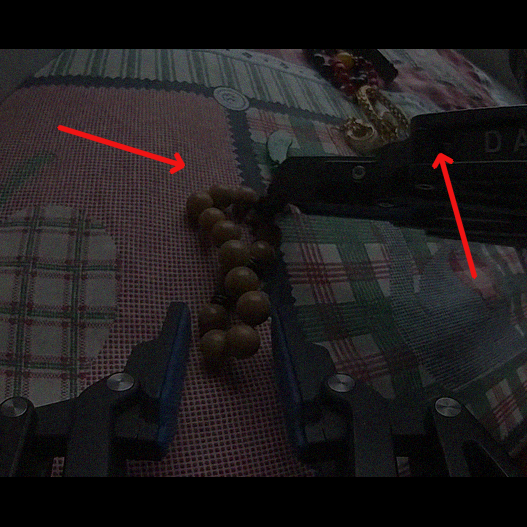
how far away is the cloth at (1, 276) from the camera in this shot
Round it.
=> 10 cm.
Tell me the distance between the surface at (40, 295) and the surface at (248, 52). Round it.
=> 24 cm.
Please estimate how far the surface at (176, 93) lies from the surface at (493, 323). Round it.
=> 24 cm.
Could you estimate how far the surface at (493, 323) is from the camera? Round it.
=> 19 cm.
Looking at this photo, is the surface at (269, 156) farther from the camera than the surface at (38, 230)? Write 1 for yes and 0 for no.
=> 1
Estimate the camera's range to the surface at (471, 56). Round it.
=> 75 cm.
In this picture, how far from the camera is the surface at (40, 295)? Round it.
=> 11 cm.
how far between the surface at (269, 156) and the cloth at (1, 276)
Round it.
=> 15 cm.
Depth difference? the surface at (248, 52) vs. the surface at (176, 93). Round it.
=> 6 cm.
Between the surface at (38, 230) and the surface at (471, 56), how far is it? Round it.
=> 108 cm.
